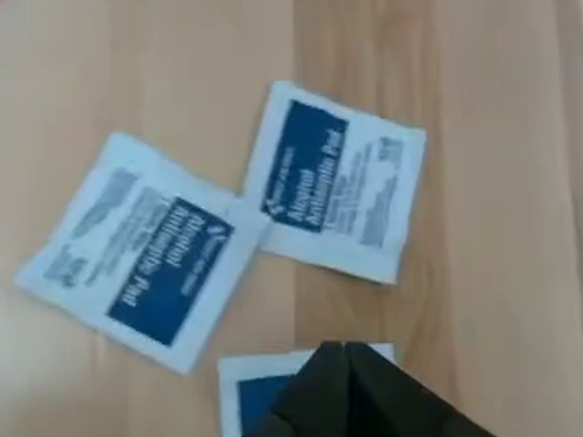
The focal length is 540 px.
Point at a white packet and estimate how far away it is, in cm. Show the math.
Location: (137, 266)
Opposite edges: (69, 208), (229, 296)
Size in the image = √((229 - 69)² + (296 - 208)²) = 183 px
True size ≈ 4.8 cm
Depth = focal length × true size / size in the image = 540 × 4.8 / 183 = 14.2 cm
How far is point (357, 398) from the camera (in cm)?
8.5
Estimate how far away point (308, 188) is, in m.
0.15
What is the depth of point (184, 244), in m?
0.14
